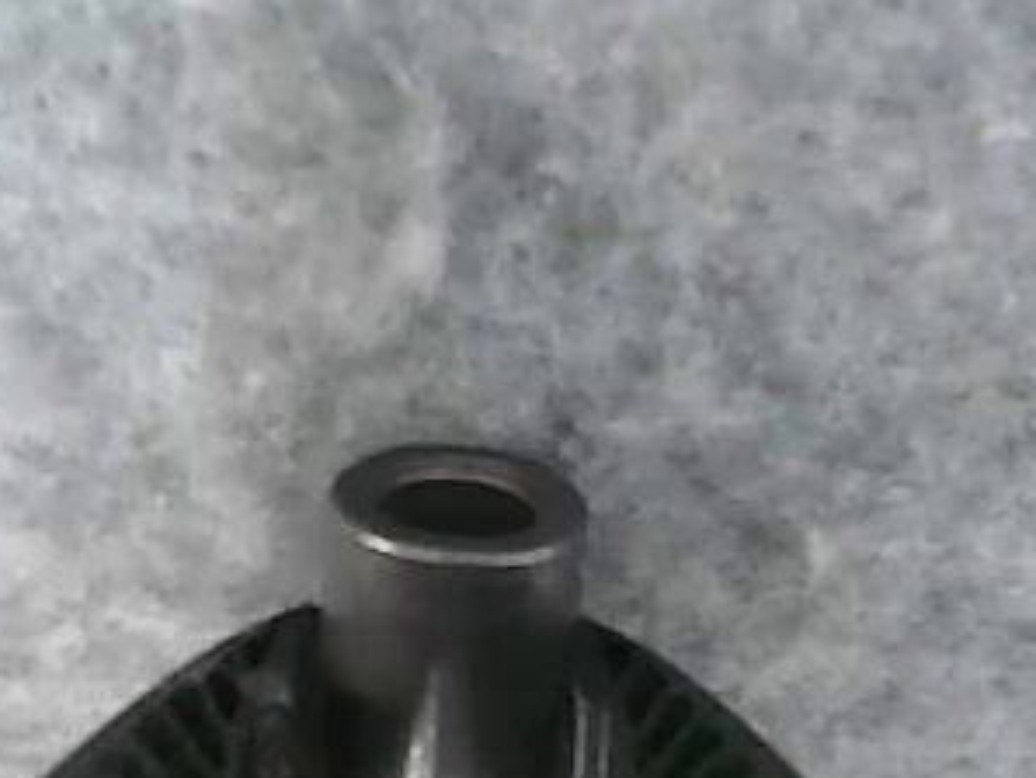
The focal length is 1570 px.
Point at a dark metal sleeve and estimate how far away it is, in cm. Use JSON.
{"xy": [457, 543], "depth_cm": 10.5}
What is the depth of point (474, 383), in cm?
12.0
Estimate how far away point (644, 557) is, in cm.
12.5
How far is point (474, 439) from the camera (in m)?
0.122
